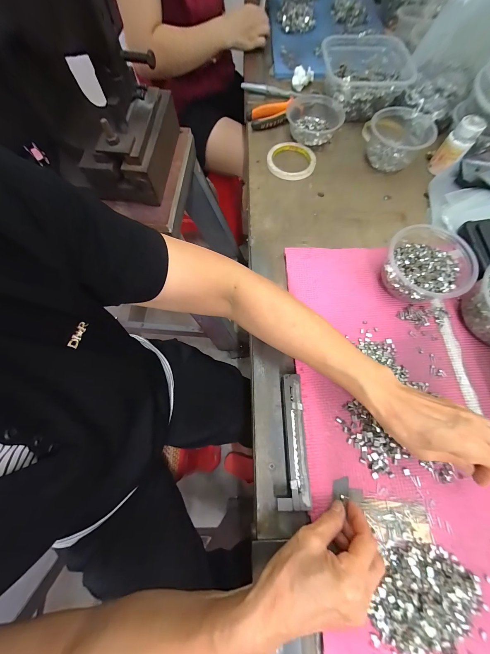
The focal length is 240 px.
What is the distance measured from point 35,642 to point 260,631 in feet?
0.65

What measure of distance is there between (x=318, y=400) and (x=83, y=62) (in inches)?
25.35

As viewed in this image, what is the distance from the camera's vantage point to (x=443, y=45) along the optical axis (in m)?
0.47

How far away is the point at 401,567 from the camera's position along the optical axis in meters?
0.25

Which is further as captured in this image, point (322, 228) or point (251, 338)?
point (322, 228)

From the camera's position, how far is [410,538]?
0.27m

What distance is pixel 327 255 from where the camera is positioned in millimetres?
397

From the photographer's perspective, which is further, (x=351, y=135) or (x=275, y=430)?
(x=351, y=135)

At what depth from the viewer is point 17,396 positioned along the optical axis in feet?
0.55

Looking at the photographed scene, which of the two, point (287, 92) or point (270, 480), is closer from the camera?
point (270, 480)

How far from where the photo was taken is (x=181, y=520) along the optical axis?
1.509 feet

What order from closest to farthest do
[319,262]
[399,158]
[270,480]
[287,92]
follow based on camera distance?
[270,480] → [319,262] → [399,158] → [287,92]

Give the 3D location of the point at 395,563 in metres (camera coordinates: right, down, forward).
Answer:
(0.163, 0.256, 0.257)

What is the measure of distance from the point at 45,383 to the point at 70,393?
29 millimetres

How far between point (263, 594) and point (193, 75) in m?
1.05

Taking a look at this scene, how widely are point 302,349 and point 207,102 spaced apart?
2.634 feet

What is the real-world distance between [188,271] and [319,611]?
1.037 ft

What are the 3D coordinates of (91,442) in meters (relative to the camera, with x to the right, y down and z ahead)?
(-0.160, 0.121, 0.247)

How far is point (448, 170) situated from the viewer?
0.45 meters

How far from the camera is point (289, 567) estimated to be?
0.690 ft

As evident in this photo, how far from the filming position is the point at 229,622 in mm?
199

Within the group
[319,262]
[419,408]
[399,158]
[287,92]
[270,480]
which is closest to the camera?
[419,408]

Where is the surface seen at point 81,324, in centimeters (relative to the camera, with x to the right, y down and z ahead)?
(-15.0, -0.2, 21.7)
